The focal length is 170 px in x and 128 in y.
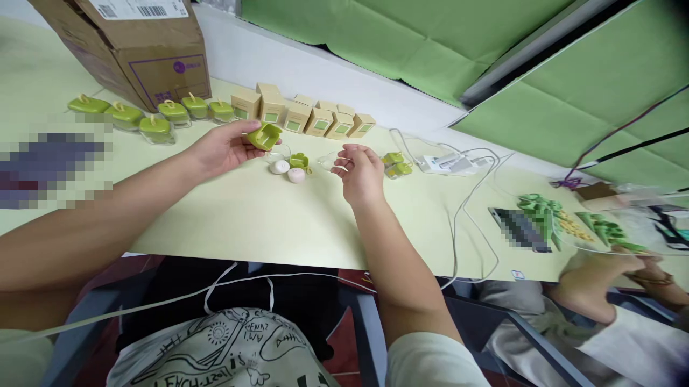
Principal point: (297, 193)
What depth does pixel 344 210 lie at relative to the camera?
36.3 centimetres

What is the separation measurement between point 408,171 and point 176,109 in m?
0.545

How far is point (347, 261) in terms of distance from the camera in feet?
1.042

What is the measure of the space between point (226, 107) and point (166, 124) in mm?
135

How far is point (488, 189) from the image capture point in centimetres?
57.4

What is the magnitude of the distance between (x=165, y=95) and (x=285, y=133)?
0.262 meters

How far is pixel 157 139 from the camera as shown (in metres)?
0.312

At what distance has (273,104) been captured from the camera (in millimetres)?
393

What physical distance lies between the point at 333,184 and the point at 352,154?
0.127 m

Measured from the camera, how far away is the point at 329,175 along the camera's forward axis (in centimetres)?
39.9

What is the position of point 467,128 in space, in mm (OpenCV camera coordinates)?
(586, -297, 586)

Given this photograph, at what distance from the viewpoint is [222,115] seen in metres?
0.376

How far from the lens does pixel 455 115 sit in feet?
1.736

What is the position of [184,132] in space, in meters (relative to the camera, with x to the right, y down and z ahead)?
(-0.235, -0.172, 0.357)

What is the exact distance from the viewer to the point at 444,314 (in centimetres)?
25.1

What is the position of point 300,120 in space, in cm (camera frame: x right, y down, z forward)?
(1.0, -23.7, 41.4)
